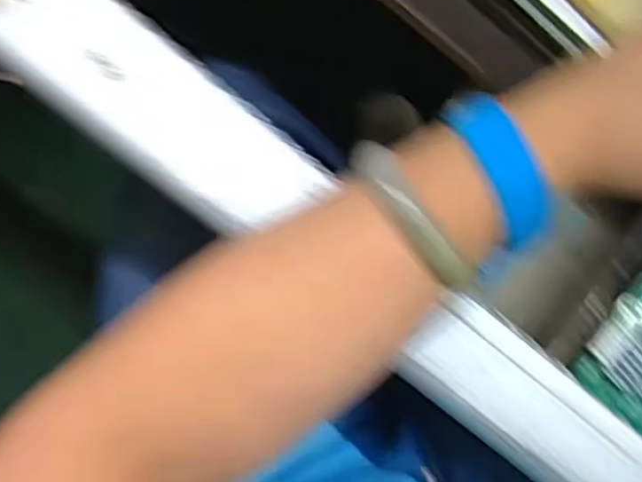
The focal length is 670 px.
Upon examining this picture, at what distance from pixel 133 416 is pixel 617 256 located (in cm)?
29.5

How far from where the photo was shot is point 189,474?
24.4 centimetres

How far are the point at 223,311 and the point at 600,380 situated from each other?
0.189 m

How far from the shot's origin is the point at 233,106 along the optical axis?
0.326 metres

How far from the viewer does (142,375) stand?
24.5cm

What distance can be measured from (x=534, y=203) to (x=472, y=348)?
0.081m

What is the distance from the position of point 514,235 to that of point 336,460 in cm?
26.8

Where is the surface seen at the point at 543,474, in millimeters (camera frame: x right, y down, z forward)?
(108, 113, 299)

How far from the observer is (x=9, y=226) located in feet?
4.263

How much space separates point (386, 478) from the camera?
450 mm

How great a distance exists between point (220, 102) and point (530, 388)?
0.639 ft

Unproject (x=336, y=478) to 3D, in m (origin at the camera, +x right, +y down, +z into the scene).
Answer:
(0.011, 0.165, 0.447)

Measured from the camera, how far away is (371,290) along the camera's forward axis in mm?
266

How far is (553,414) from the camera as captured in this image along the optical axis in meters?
0.302

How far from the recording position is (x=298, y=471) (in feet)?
1.540

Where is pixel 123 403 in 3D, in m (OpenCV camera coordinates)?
(-0.068, 0.058, 0.242)

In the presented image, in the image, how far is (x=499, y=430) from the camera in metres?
0.302
